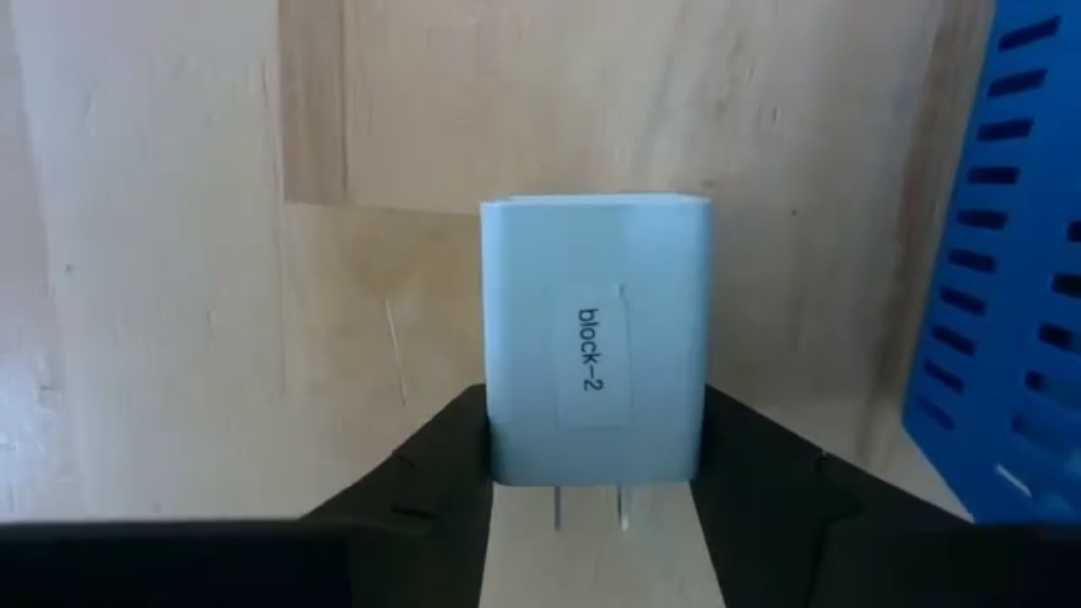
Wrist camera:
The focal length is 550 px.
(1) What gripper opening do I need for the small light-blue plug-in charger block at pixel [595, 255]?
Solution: Close to 3.4 centimeters.
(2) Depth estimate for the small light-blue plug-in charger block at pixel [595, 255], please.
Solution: The camera is 8.1 centimeters from the small light-blue plug-in charger block at pixel [595, 255].
